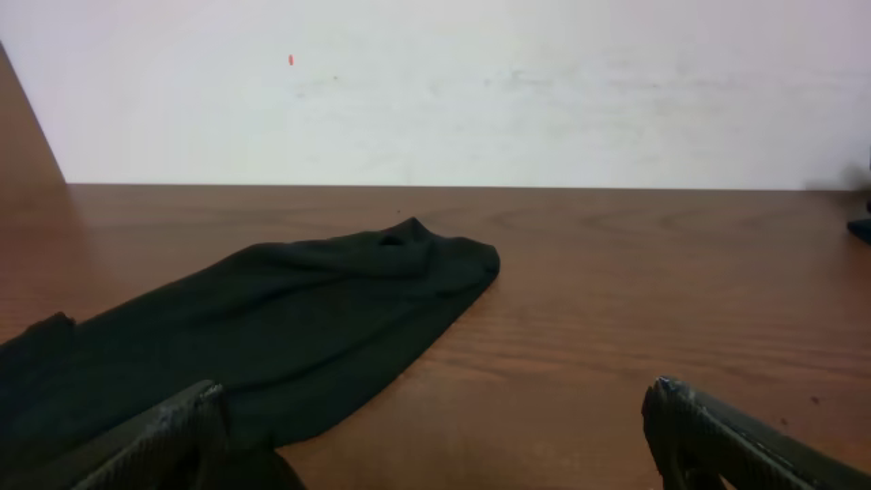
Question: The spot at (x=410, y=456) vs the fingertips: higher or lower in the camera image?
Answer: Lower

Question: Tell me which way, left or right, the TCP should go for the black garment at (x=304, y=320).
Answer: Left

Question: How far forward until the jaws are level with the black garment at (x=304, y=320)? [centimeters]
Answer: Approx. 22.2 cm

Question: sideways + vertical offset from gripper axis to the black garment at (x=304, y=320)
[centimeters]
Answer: 10.8 cm to the left; 13.9 cm down

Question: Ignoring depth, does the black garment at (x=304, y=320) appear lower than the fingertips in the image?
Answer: No

